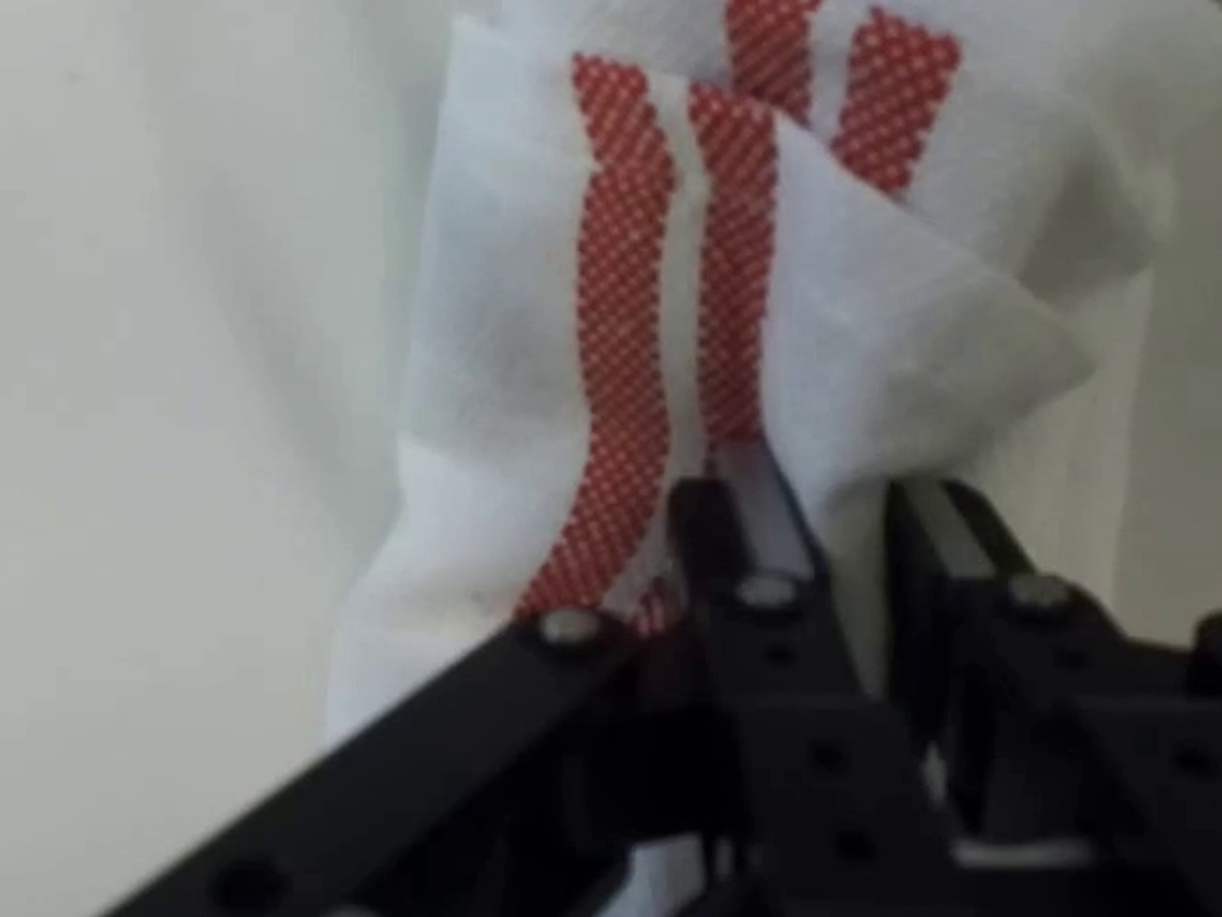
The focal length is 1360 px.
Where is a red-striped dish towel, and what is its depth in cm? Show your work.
Position in the image: (830, 92)
Edges: (431, 169), (983, 455)
Span in the image = √((983 − 431)² + (455 − 169)²) = 622 px
Physical span ≈ 7.2 cm
Distance = focal length × physical span / span in the image = 1360 × 7.2 / 622 = 15.7 cm
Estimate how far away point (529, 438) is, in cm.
16.8
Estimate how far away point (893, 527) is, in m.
0.15
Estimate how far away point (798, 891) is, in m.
0.09
